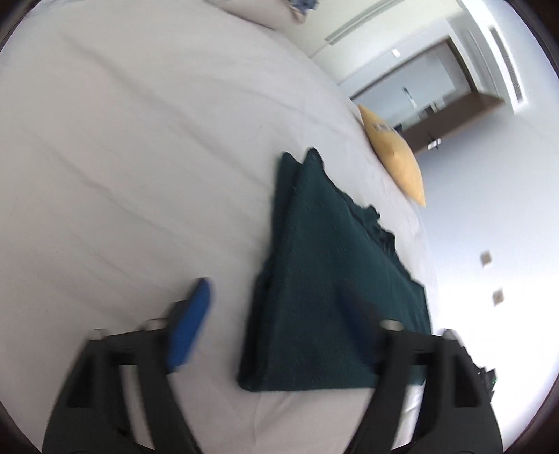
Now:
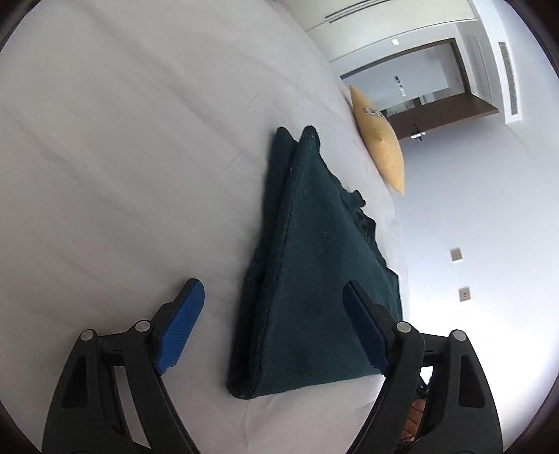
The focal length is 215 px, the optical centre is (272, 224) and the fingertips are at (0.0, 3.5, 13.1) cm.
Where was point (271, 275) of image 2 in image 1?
[280, 280]
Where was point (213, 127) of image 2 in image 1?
[222, 158]
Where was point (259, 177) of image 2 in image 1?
[267, 198]
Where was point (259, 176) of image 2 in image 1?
[267, 197]
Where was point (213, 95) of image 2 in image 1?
[220, 130]
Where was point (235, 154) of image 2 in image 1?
[243, 179]
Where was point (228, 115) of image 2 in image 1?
[235, 146]
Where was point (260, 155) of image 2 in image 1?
[266, 179]
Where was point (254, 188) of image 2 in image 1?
[262, 207]
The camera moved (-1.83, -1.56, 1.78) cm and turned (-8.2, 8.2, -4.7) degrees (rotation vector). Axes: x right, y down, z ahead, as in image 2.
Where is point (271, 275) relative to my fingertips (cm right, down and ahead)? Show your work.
Same point in image 1: (280, 280)
Lens distortion: small
Corrected for the turn = (280, 280) rotated by (8.2, -8.2, 4.7) degrees = (246, 248)
Parallax in y = 248 - 275 = -27 px
Pixels from centre = 248 - 224 = 24 px
Depth = (focal length * move down - pixels from centre * move ahead) / parallax = (215 * (-1.56) - 24 * 1.78) / (-27) = (-335.4 - 42.72) / (-27) = -378.12 / (-27) = 14.0 cm
Right of the camera = (x - centre x) * depth / focal length = (271 - 272) * 14.0 / 215 = -0.1 cm
Down from the camera = (y - centre y) * depth / focal length = (275 - 224) * 14.0 / 215 = 3.3 cm
Offset = (right, down, depth) - fingertips = (-0.1, 3.3, 14.0) - (0.0, 3.5, 13.1) = (-0.1, -0.2, 0.9) cm
Between the fingers? maybe
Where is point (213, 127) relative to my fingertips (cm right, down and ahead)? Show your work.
Same point in image 1: (222, 158)
Lens distortion: too large to triangulate
Depth by eye ~ 13.7 cm
Right of the camera ~ -4.2 cm
Down from the camera ~ -6.9 cm
Offset = (right, down, depth) - fingertips = (-4.2, -6.9, 13.7) - (0.0, 3.5, 13.1) = (-4.2, -10.4, 0.6) cm
Between the fingers? no
